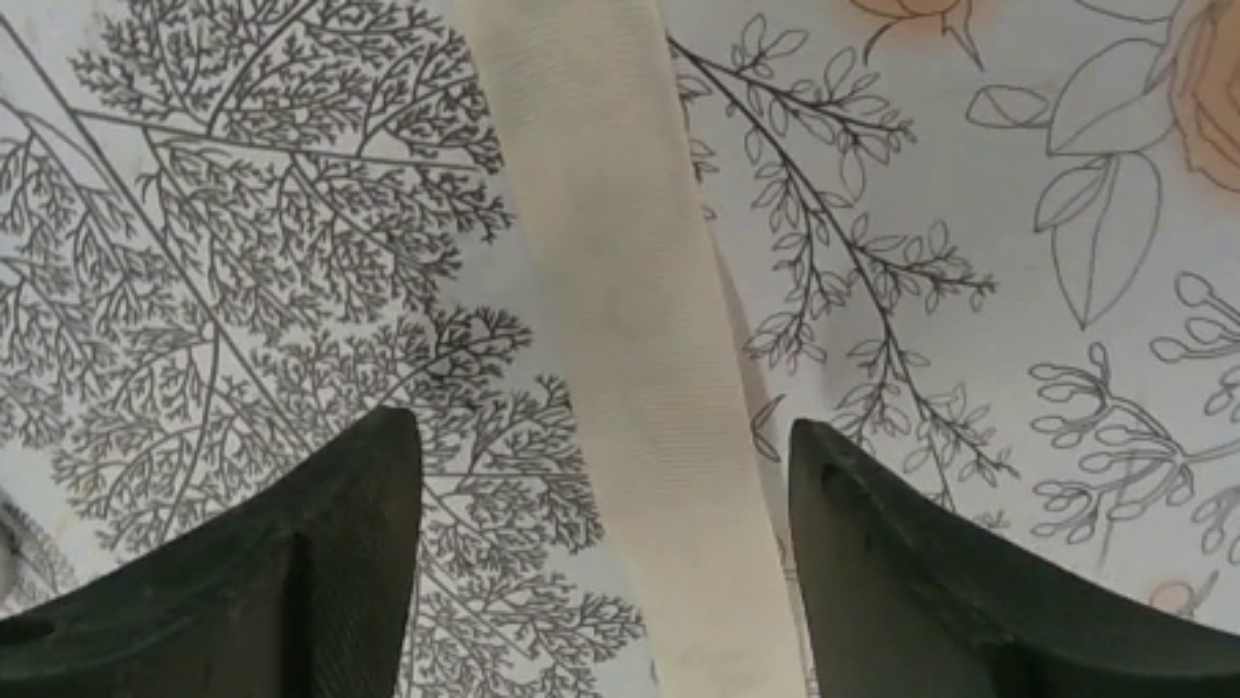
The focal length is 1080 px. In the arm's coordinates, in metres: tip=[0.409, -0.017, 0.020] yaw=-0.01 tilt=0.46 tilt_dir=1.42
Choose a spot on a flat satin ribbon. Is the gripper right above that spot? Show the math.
Flat satin ribbon: at (589, 162)
Where the gripper would land: (596, 399)
Gap right in the picture ≈ -0.001 m
Gap up in the picture ≈ 0.036 m
Picture right, in the arm's axes = (cos(yaw), sin(yaw)) = (cos(-0.01), sin(-0.01)) = (1.000, -0.010)
Picture up, in the arm's axes = (-sin(yaw), cos(yaw)) = (0.010, 1.000)
Move = gap right × picture right + gap up × picture up = -0.001 × (1.000, -0.010) + 0.036 × (0.010, 1.000) = (-0.001, 0.036) m
Target = tip + move = (0.409, -0.017) + (-0.001, 0.036) = (0.408, 0.019) m
Distance to move = √((-0.001)² + 0.036²) = 0.036 m
Lined up (within 0.02 m)? 0.036 ≥ 0.02, so no
